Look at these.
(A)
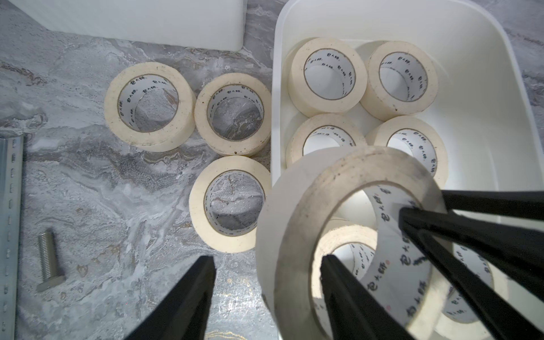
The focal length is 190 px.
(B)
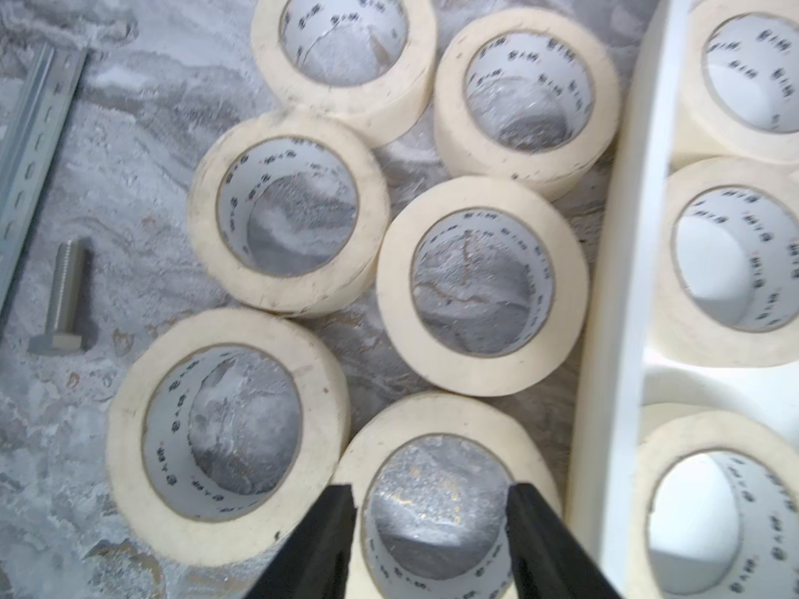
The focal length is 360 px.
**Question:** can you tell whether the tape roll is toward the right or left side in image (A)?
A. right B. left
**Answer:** B. left

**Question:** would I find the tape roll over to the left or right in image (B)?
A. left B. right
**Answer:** A. left

